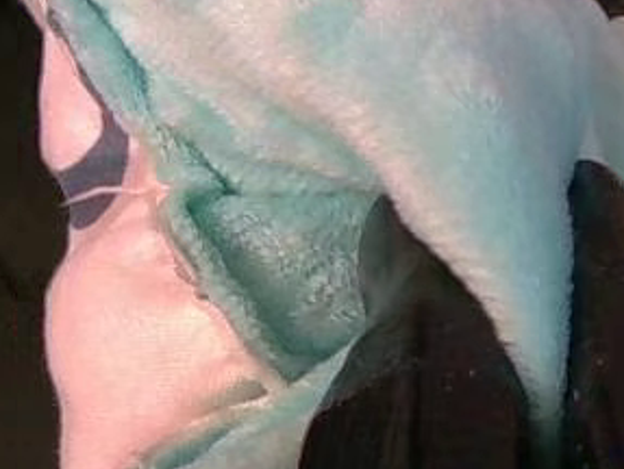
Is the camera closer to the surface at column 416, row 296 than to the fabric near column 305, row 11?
Yes.

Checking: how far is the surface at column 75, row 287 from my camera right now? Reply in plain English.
Depth: 0.133 m.

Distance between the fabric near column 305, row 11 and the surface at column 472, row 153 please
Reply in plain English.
Close to 0.029 m.

